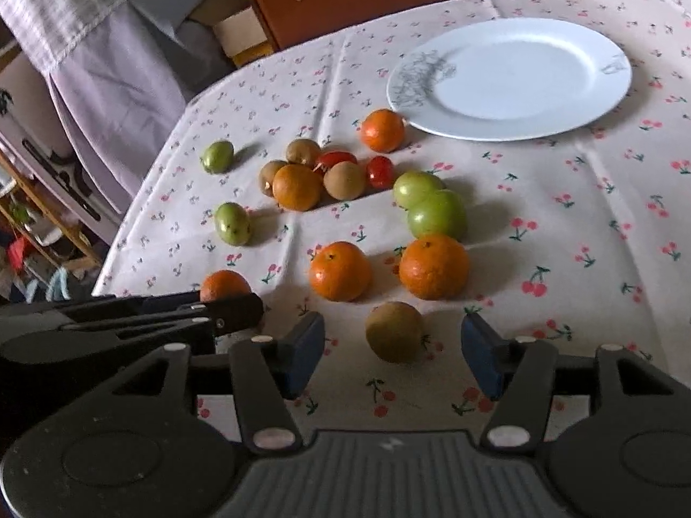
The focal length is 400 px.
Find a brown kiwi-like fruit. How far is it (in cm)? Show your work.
Location: (394, 330)
Opposite edges: (365, 332), (424, 332)
Size in pixels = 424 − 365 = 59 px
Real size ≈ 2.5 cm
Depth = focal length × real size / size in pixels = 400 × 2.5 / 59 = 16.9 cm
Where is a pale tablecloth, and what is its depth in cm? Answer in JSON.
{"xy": [690, 215], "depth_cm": 17.3}
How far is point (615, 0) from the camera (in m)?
0.335
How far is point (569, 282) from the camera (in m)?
0.176
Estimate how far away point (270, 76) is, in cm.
46.5
